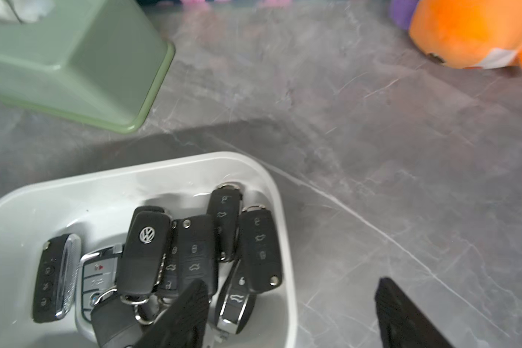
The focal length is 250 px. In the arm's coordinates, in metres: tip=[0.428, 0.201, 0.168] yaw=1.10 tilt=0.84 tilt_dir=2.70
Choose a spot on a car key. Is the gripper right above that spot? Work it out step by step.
Car key: pixel (259, 251)
Where the gripper would land: (288, 276)
Gap right in the picture ≈ -0.025 m
Gap up in the picture ≈ 0.016 m
Picture right, in the arm's axes = (cos(yaw), sin(yaw)) = (cos(1.10), sin(1.10)) = (0.454, 0.891)
Picture up, in the arm's axes = (-sin(yaw), cos(yaw)) = (-0.891, 0.454)
Move = gap right · picture right + gap up · picture up = -0.025 · (0.454, 0.891) + 0.016 · (-0.891, 0.454) = (-0.026, -0.015) m
Target = tip + move = (0.428, 0.201) + (-0.026, -0.015) = (0.402, 0.186) m
Length of the move = √((-0.026)² + (-0.015)²) = 0.030 m
Lined up (within 0.02 m)? 0.030 ≥ 0.02, so no
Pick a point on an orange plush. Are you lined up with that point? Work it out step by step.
Orange plush: pixel (488, 19)
Where the gripper would land: (288, 276)
Gap right in the picture ≈ 0.185 m
Gap up in the picture ≈ 0.205 m
Picture right, in the arm's axes = (cos(yaw), sin(yaw)) = (cos(1.10), sin(1.10)) = (0.454, 0.891)
Picture up, in the arm's axes = (-sin(yaw), cos(yaw)) = (-0.891, 0.454)
Move = gap right · picture right + gap up · picture up = 0.185 · (0.454, 0.891) + 0.205 · (-0.891, 0.454) = (-0.099, 0.258) m
Target = tip + move = (0.428, 0.201) + (-0.099, 0.258) = (0.329, 0.459) m
Length of the move = √((-0.099)² + 0.258²) = 0.276 m
Lined up (within 0.02 m)? 0.276 ≥ 0.02, so no
